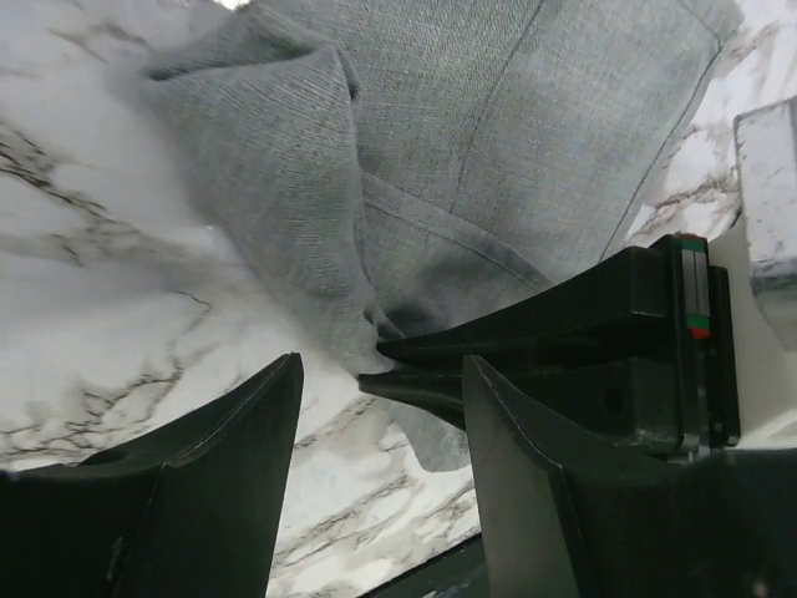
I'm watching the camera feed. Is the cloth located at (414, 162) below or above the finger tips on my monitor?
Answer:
above
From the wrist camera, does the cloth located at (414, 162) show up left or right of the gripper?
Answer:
right
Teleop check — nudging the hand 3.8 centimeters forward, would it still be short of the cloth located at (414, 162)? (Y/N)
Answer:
Y
